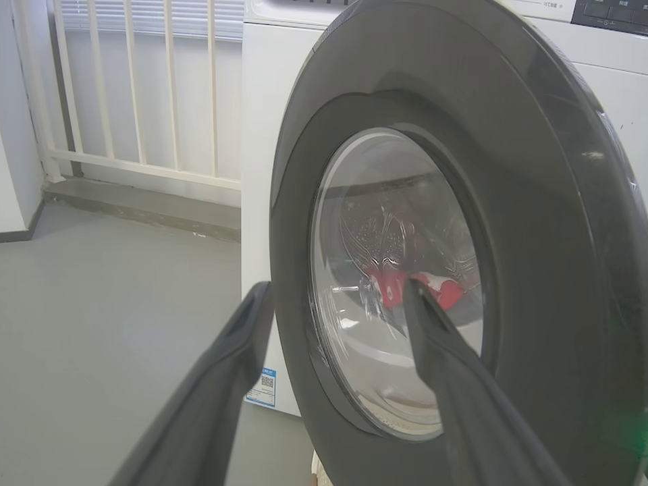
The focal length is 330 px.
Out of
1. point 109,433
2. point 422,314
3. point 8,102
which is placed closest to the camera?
point 422,314

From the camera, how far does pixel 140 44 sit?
1326mm

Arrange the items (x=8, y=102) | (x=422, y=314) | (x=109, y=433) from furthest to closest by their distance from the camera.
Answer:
(x=8, y=102) > (x=109, y=433) > (x=422, y=314)

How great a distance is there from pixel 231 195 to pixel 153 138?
0.406m

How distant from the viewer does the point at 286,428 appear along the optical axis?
2.238 ft

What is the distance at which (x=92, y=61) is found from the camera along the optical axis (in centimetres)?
139.8

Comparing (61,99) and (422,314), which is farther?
(61,99)

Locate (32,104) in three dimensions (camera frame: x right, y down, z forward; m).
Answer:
(-1.278, -0.611, 1.455)

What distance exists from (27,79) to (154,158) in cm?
60.7

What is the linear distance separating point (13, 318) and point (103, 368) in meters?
0.387

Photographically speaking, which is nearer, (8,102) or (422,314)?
(422,314)

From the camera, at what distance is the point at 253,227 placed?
0.533 m

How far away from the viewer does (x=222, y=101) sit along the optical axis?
134.1 cm

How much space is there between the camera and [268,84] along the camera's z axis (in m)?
0.451

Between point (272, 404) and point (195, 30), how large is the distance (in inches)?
52.33

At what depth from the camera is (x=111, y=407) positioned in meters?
0.696

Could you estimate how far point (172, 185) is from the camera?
5.239ft

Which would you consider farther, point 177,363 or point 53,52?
point 53,52

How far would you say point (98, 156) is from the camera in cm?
156.0

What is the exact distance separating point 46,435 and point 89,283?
23.62 inches

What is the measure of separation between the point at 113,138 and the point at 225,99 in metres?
0.605

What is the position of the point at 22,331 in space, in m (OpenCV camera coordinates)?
(-0.825, 0.241, 0.884)

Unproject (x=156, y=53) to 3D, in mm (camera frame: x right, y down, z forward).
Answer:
(-658, -749, 1326)
